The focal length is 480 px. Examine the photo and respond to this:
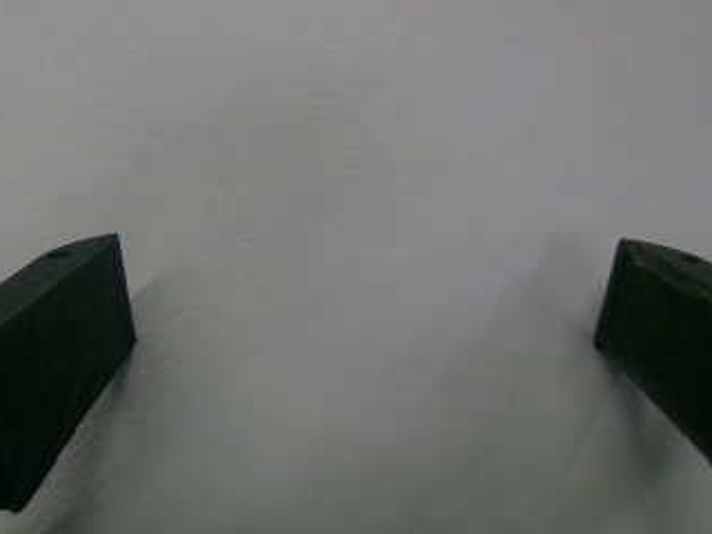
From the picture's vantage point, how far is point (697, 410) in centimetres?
6.9

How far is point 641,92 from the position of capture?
0.130 m

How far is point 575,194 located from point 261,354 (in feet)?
0.266

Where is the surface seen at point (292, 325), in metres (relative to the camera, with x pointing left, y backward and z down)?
(0.013, -0.098, 0.012)

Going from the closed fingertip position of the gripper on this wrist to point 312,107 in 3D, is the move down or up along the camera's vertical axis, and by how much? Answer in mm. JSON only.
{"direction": "up", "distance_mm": 35}

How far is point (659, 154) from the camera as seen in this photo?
4.81 inches

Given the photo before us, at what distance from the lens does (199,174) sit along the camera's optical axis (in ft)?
0.365

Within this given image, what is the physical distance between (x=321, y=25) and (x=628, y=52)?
8.4 centimetres

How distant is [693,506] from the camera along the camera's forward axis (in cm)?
9.0

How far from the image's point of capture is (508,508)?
87 mm

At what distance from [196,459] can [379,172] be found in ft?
0.239

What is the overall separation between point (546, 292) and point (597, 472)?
36 mm

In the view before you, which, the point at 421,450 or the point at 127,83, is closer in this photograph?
the point at 421,450

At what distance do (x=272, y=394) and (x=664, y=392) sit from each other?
0.066 m

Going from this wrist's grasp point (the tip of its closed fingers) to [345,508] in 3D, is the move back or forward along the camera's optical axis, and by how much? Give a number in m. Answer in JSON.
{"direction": "back", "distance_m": 0.022}

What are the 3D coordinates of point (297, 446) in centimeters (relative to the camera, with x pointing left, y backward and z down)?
(1.1, -8.9, 3.3)

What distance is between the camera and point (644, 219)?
0.375 feet

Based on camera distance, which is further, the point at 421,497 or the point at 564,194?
the point at 564,194

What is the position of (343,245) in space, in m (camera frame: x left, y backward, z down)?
(0.003, -0.106, -0.005)

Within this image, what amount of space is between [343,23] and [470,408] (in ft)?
0.346

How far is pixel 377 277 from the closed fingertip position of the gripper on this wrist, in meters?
0.009

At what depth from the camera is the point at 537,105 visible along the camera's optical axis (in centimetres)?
12.6

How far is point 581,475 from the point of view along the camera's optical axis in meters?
0.091

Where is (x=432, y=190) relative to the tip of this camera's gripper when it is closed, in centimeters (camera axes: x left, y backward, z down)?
(-1.8, -0.6, -1.3)

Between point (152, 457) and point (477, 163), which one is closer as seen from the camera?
point (152, 457)
